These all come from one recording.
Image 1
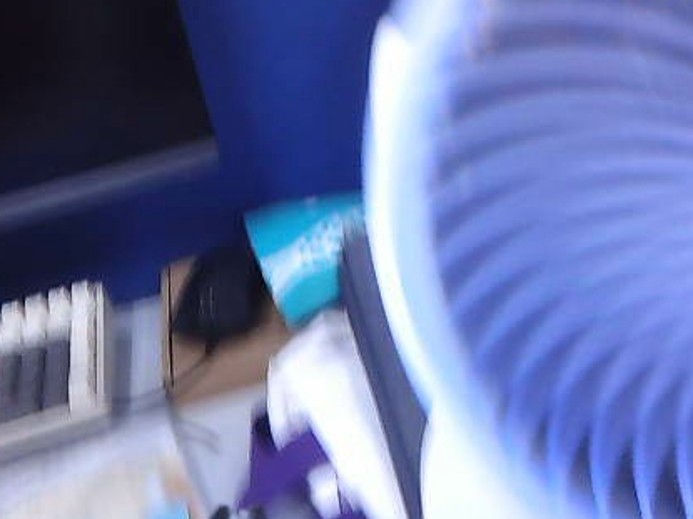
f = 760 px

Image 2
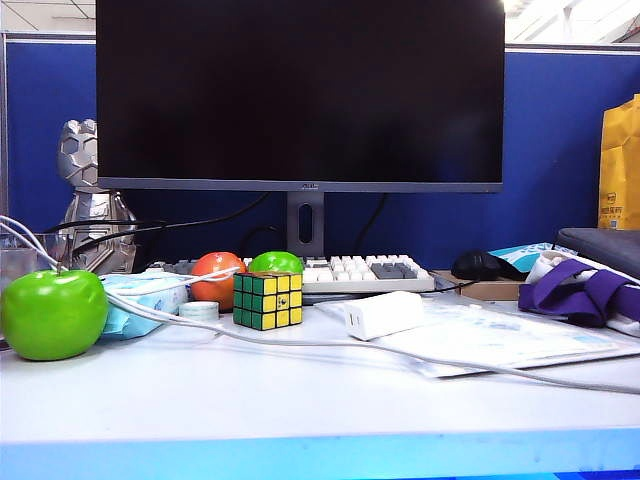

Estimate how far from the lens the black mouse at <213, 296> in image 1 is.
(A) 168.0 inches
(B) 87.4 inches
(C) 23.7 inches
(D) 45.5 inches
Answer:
C
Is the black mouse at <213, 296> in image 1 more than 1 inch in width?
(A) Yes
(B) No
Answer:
A
